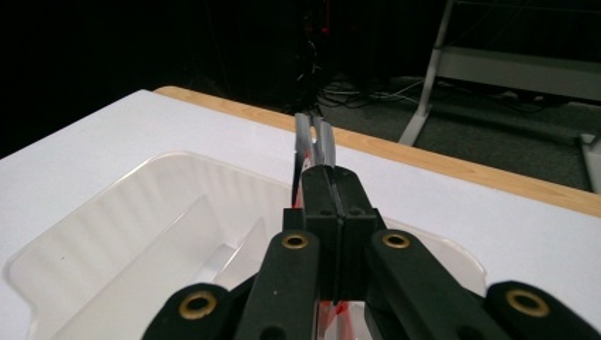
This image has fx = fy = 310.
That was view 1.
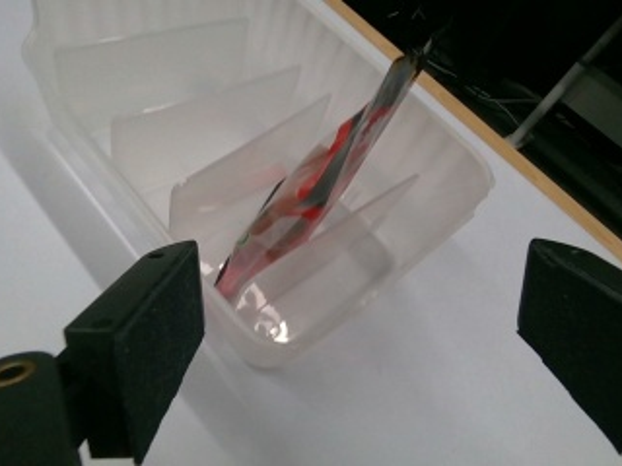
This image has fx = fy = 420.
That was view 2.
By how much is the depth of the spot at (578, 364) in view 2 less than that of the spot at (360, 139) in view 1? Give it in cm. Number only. 35.3
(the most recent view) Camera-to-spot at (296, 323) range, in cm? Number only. 23.8
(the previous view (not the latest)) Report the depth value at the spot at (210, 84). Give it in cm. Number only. 145.2
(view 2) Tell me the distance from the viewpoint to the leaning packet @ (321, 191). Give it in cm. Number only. 16.4
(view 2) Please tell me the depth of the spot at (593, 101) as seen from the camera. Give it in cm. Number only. 144.0
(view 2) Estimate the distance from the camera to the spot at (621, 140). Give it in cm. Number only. 143.8
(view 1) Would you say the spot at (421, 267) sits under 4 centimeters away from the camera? no
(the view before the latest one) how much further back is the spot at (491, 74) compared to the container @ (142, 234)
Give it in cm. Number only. 120.8
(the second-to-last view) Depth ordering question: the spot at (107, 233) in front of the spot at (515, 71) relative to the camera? yes
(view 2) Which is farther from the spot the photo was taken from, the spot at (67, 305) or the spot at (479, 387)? spot at (479, 387)
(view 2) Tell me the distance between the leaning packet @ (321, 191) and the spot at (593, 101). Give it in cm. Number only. 167.4
